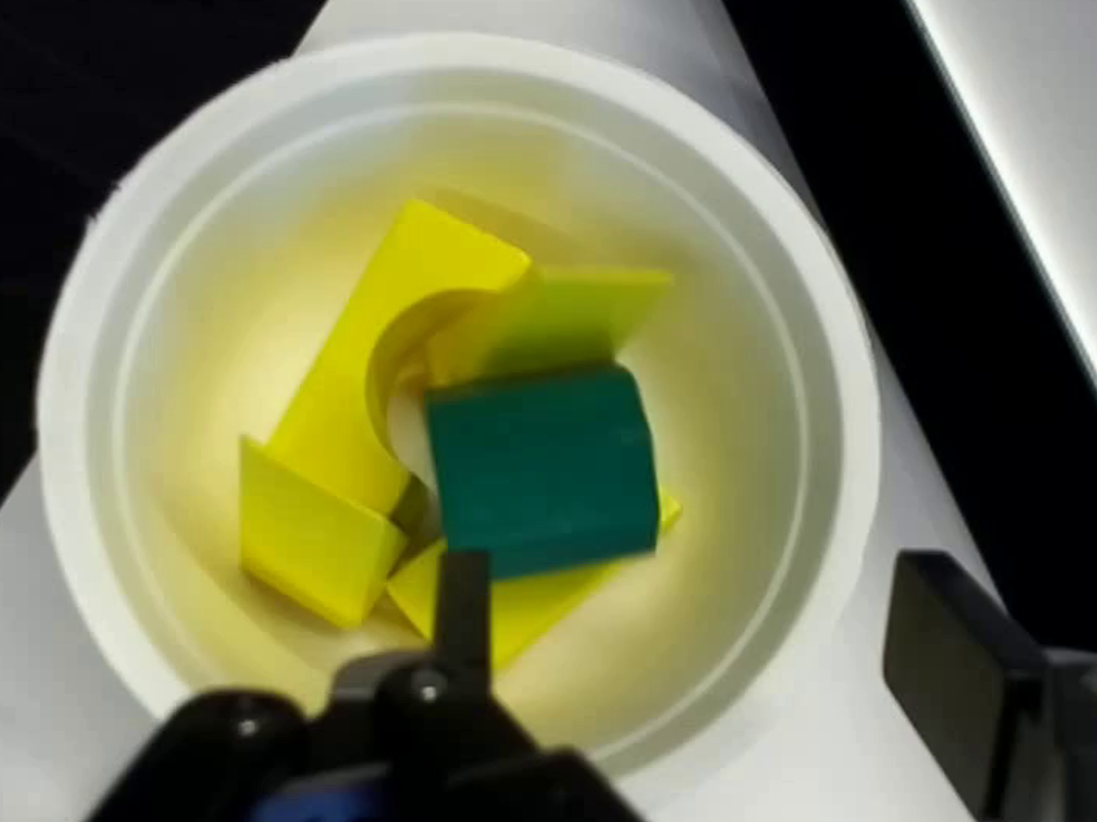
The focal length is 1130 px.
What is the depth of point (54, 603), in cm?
25.2
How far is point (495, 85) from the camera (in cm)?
22.6
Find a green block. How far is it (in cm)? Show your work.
Location: (544, 465)
Edges: (439, 488), (653, 456)
Size in pixels = √((653 - 439)² + (488 - 456)²) = 216 px
Actual size ≈ 4.3 cm
Distance = focal length · actual size / size in pixels = 1130 · 4.3 / 216 = 22.5 cm
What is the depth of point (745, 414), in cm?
24.7
